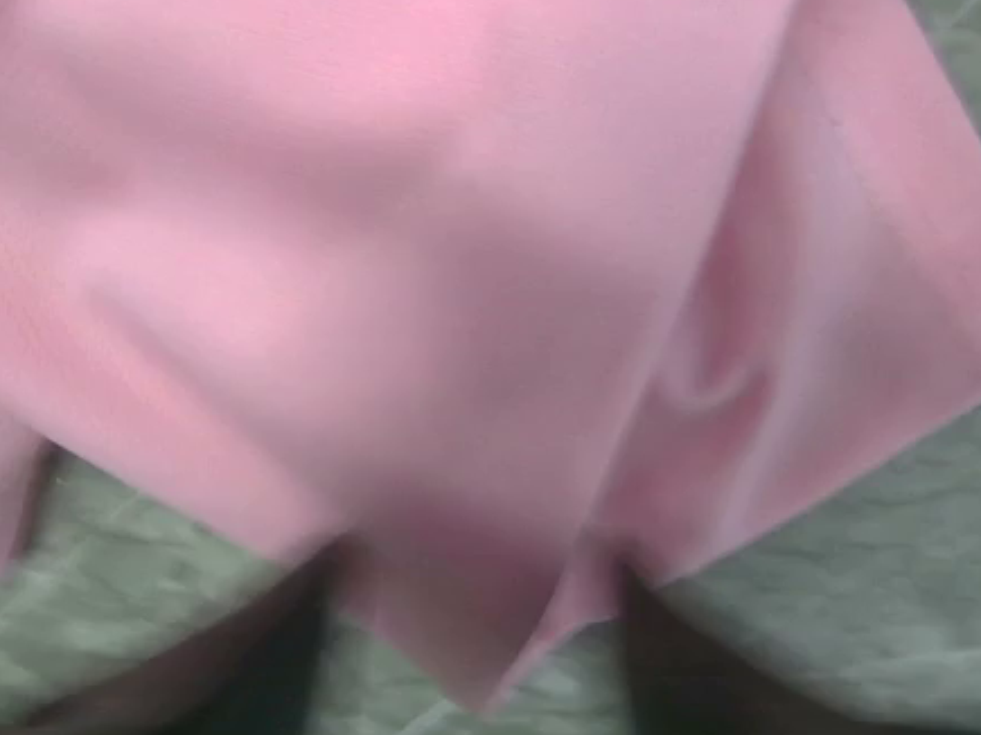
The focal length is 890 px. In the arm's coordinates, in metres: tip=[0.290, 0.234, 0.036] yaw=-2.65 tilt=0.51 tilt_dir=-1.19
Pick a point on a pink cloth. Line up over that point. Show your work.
Pink cloth: pixel (479, 242)
Spot straight below the gripper: (469, 557)
Offset right in the image ≈ 0.002 m
Offset up in the image ≈ 0.055 m
Image right, in the arm's axes = (cos(yaw), sin(yaw)) = (cos(-2.65), sin(-2.65)) = (-0.882, -0.472)
Image up, in the arm's axes = (-sin(yaw), cos(yaw)) = (0.472, -0.882)
Move = offset right · image right + offset up · image up = 0.002 · (-0.882, -0.472) + 0.055 · (0.472, -0.882) = (0.024, -0.049) m
Goal = tip + move = (0.290, 0.234) + (0.024, -0.049) = (0.314, 0.185) m
Length of the move = √(0.024² + (-0.049)²) = 0.055 m
Already lined up (within 0.02 m)? 0.055 ≥ 0.02, so no
